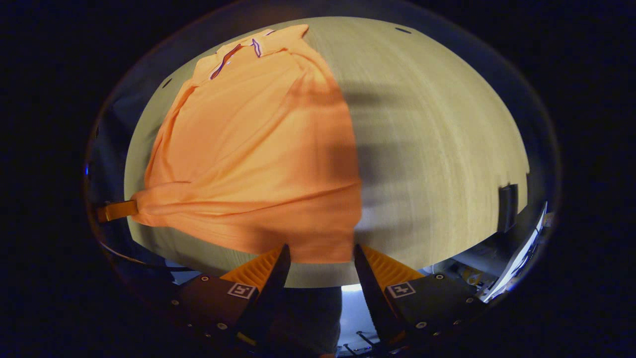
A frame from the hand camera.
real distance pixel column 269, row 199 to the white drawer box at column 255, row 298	White drawer box not visible.
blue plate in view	No.
